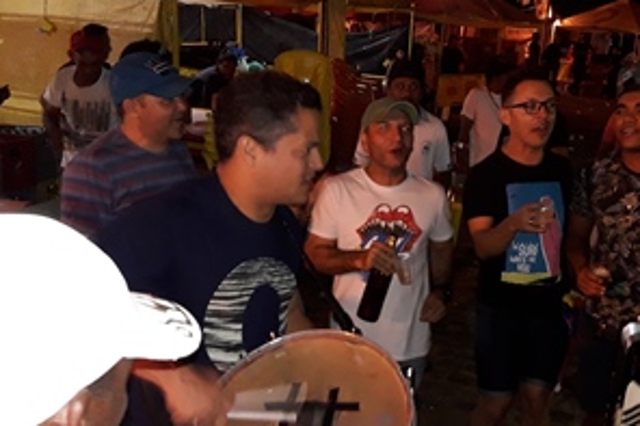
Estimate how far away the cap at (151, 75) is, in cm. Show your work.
Opposite edges: (109, 90), (192, 80)
Actual span ≈ 25.1 cm
Span in the image = √((192 - 109)² + (90 - 80)²) = 84 px
Focal length ≈ 780 px
Distance from the camera = focal length × actual span / span in the image = 780 × 25.1 / 84 = 233.1 cm
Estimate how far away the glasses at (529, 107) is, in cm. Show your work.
Opposite edges: (503, 107), (556, 102)
Actual span ≈ 18.0 cm
Span in the image = √((556 - 503)² + (107 - 102)²) = 53 px
Distance from the camera = focal length × actual span / span in the image = 780 × 18.0 / 53 = 264.9 cm
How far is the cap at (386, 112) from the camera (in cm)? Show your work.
Opposite edges: (361, 118), (418, 112)
Actual span ≈ 20.3 cm
Span in the image = √((418 - 361)² + (118 - 112)²) = 57 px
Distance from the camera = focal length × actual span / span in the image = 780 × 20.3 / 57 = 277.8 cm
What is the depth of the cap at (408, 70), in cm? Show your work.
Opposite edges: (388, 73), (424, 73)
Actual span ≈ 17.8 cm
Span in the image = 424 - 388 = 36 px
Distance from the camera = focal length × actual span / span in the image = 780 × 17.8 / 36 = 385.7 cm
